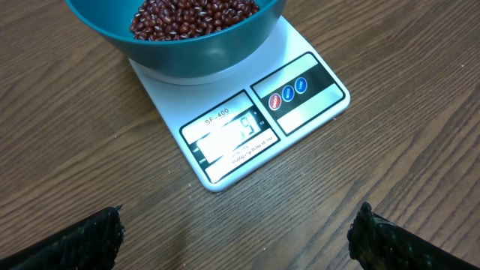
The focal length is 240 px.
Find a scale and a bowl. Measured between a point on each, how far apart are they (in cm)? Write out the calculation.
Scale: pixel (241, 112), depth ~ 21.0 cm
Bowl: pixel (199, 56), depth ~ 14.9 cm
Offset across the image ~ 3.8 cm
Depth offset = 21.0 - 14.9 = 6.1 cm
Straight-line distance = sqrt(offset across the image**2 + depth offset**2) = sqrt(3.8**2 + 6.1**2) = 7.2 cm
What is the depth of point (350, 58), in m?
0.25
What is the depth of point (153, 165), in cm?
21.8
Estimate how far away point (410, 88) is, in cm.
23.2
